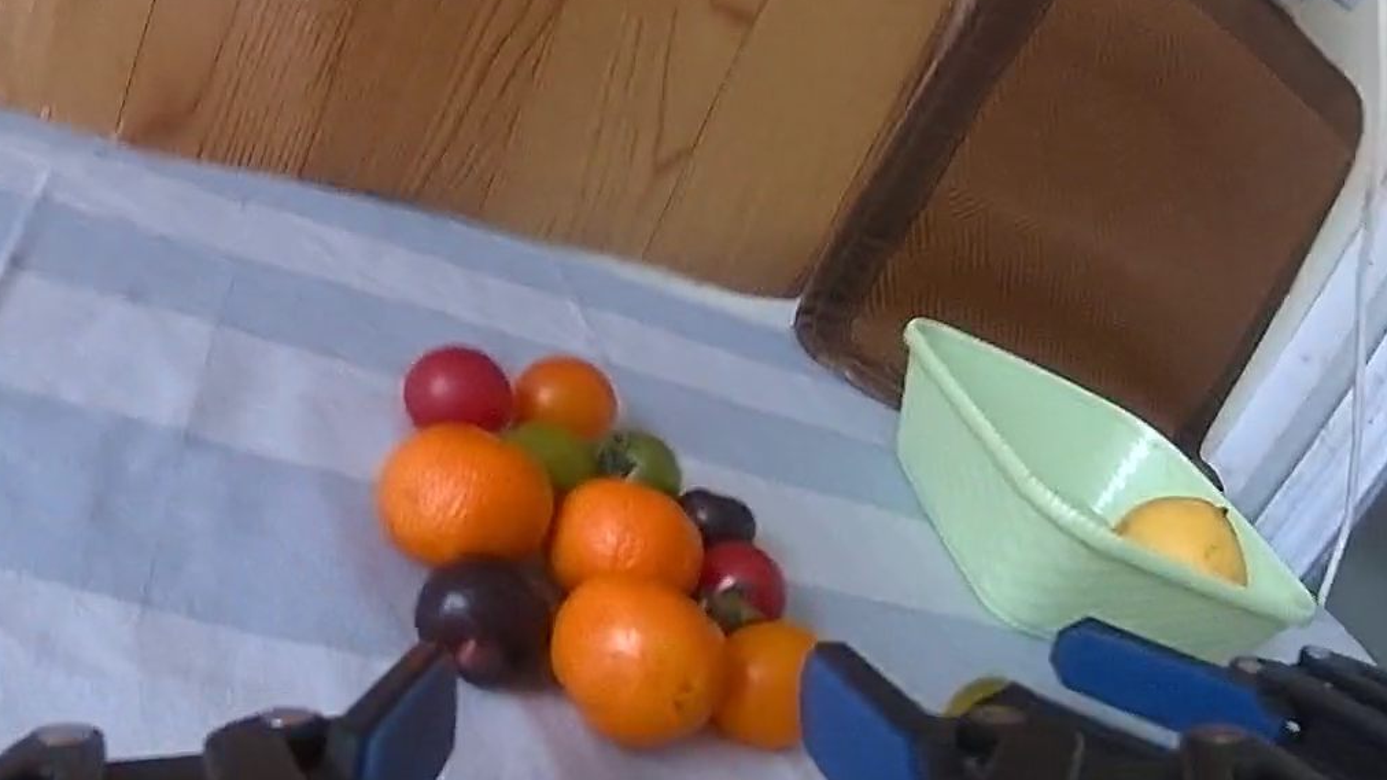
farther from viewpoint the light green basket seen at <1020, 511> vs the orange seen at <638, 652> - the light green basket
the orange seen at <638, 652> span across - 0.037 m
